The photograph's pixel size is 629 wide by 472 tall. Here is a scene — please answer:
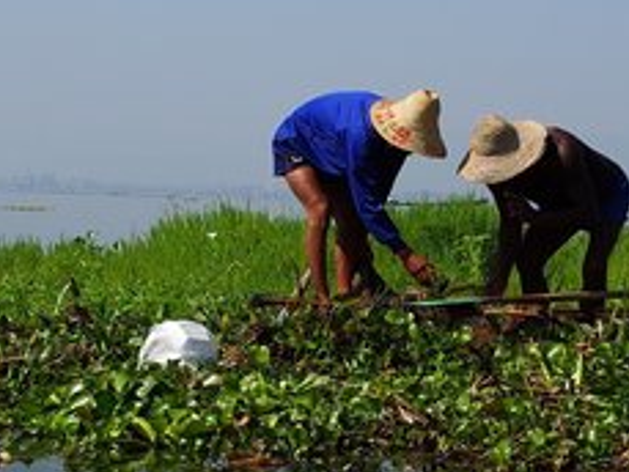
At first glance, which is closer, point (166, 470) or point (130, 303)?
point (166, 470)

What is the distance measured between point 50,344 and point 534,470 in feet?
9.68

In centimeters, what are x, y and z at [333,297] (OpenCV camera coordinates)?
(10, 33, 871)

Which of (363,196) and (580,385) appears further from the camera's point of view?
(363,196)

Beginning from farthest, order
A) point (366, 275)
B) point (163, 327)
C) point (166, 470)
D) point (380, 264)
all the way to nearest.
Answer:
point (380, 264) > point (366, 275) > point (163, 327) > point (166, 470)

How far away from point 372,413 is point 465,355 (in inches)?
48.4

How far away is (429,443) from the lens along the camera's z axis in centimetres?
712

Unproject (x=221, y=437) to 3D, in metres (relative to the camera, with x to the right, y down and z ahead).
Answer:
(-0.41, 0.90, 7.28)

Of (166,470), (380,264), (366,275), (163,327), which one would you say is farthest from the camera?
(380,264)

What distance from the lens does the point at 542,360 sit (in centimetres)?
798

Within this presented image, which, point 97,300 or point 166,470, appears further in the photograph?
point 97,300

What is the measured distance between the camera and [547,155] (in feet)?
31.2

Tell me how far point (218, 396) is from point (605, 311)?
2555mm

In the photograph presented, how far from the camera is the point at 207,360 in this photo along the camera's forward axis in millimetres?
8254

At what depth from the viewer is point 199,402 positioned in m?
7.59

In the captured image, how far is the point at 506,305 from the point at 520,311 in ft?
0.47

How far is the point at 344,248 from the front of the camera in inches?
400

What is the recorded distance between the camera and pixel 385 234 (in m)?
9.06

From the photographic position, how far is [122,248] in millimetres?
14265

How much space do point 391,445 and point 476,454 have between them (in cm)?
45

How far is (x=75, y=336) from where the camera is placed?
8781 mm

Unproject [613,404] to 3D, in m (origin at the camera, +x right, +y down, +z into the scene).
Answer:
(1.37, 0.78, 7.30)

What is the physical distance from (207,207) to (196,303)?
5.49 meters
